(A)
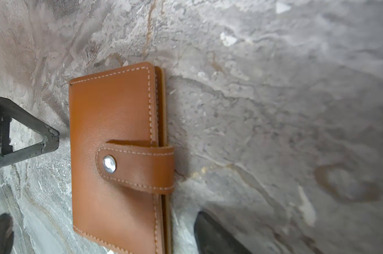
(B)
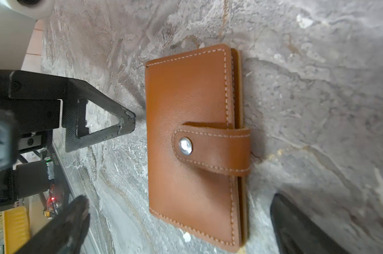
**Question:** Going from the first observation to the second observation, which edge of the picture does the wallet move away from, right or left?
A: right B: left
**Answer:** B

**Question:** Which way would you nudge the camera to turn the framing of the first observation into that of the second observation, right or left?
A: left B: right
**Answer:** A

